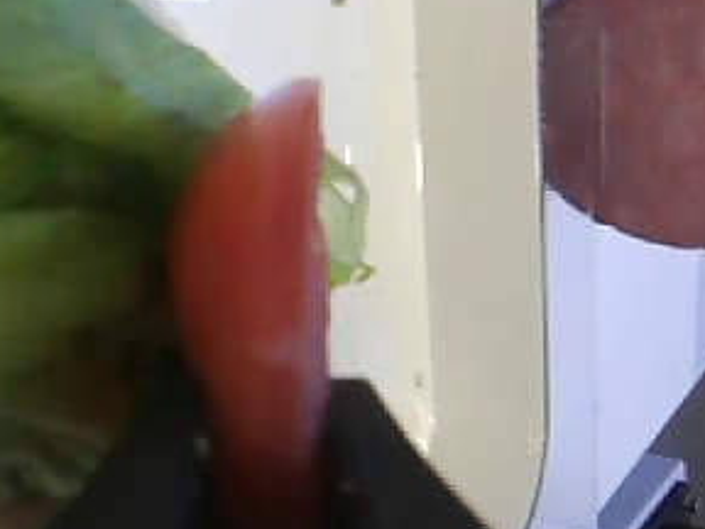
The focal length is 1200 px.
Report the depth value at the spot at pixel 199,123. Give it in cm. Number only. 13.1
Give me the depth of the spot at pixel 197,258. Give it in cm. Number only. 10.9
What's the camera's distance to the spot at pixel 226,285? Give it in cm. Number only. 10.7
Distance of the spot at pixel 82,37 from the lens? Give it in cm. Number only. 12.5
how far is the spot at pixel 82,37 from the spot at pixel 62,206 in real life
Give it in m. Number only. 0.018
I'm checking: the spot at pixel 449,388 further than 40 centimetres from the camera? Nope
